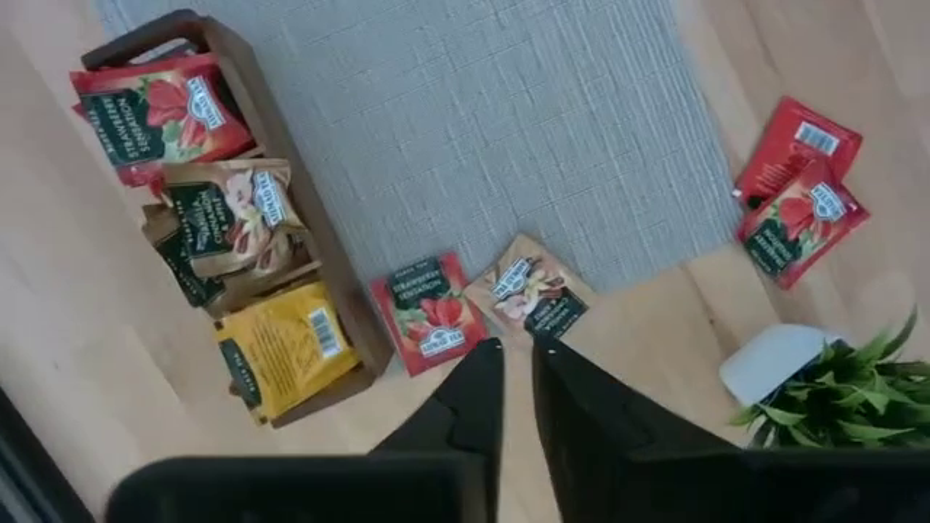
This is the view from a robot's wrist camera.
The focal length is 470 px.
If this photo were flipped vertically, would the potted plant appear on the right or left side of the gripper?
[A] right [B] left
[A]
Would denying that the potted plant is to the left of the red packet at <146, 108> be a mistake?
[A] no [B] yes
[A]
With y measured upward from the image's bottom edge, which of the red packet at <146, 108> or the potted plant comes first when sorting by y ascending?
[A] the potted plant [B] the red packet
[A]
